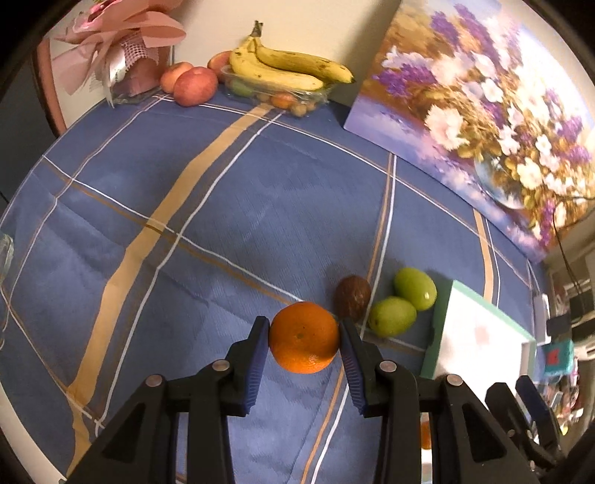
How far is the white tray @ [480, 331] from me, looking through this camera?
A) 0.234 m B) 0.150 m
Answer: A
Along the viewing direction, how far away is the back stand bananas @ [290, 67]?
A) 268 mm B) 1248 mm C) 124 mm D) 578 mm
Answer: A
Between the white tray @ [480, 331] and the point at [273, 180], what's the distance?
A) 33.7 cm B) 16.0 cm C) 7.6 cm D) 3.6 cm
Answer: A
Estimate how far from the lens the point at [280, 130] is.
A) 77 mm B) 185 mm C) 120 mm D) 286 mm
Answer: D
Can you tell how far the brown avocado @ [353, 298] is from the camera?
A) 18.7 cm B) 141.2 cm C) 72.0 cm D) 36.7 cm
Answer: A
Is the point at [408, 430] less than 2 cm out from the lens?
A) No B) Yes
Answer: A
